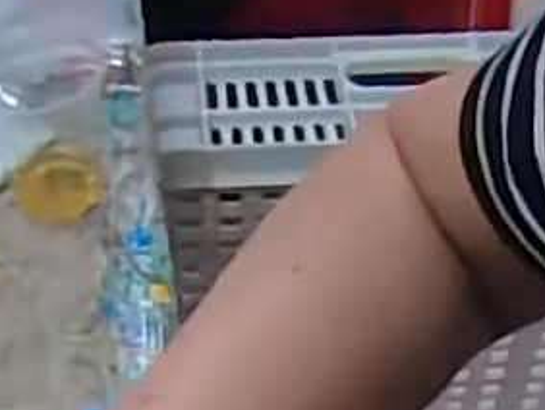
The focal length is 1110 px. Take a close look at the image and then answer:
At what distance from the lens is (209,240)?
0.72 meters

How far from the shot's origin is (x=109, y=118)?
0.59 m

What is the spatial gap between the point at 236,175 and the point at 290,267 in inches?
14.46

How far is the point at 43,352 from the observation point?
48.4cm

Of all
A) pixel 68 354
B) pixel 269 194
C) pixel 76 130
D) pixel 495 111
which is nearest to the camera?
pixel 495 111

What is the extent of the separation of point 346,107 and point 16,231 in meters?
0.27

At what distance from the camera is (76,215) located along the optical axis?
0.56 meters

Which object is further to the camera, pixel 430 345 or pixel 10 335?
pixel 10 335

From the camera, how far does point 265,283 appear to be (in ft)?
1.07

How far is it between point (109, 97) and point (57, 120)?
0.145ft

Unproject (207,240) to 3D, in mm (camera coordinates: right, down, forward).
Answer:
(-42, 24, 725)

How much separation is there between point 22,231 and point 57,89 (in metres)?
0.10

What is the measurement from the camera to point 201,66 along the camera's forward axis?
0.77 m

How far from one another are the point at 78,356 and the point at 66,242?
7.4 centimetres

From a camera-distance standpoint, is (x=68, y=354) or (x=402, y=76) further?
(x=402, y=76)

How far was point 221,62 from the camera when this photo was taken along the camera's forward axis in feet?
2.52

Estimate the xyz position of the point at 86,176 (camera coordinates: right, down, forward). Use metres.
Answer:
(-0.094, -0.014, 0.564)

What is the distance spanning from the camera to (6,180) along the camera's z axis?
0.55 m

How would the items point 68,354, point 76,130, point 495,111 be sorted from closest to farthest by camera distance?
point 495,111, point 68,354, point 76,130

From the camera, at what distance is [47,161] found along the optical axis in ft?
1.86

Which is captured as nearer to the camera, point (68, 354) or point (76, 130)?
point (68, 354)

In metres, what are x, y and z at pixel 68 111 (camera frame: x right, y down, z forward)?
(-0.105, -0.048, 0.579)

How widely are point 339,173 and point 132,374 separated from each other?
0.17 meters
